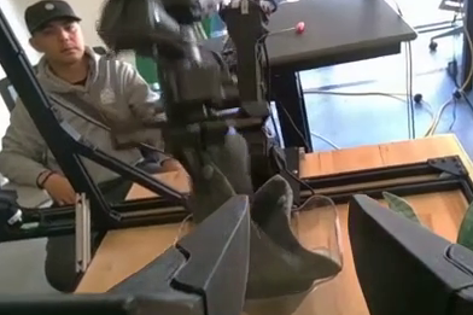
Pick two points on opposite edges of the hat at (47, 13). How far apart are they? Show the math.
Real size ≈ 16.7 cm
Edge pixels: (26, 19), (70, 8)
Size in the image = √((70 − 26)² + (19 − 8)²) = 45 px
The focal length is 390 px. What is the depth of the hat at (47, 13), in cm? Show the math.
Depth = focal length × real size ÷ size in the image = 390 × 16.7 ÷ 45 = 144.7 cm
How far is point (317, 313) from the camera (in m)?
0.581
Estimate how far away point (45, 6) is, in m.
1.467
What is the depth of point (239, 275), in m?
0.086
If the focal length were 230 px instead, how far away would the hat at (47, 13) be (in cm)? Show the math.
Depth = focal length × real size ÷ size in the image = 230 × 16.7 ÷ 45 = 85.4 cm
